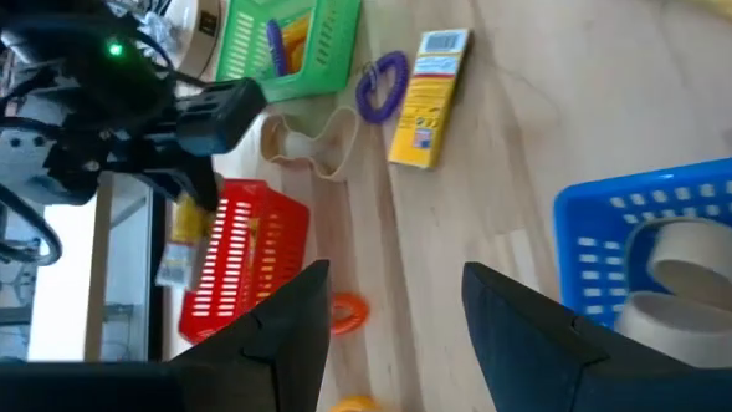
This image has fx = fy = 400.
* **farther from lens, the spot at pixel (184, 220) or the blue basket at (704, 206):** The spot at pixel (184, 220).
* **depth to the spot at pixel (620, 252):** 18.2cm.
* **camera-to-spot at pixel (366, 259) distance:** 30.8cm.
